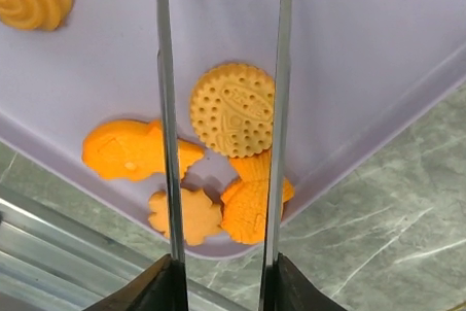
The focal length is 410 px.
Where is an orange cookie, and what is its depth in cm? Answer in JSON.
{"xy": [233, 95], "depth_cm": 19.3}
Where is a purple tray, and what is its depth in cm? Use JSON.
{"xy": [388, 40], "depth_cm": 18.5}
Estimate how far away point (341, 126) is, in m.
0.212
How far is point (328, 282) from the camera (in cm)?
29.4
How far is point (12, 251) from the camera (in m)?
0.281
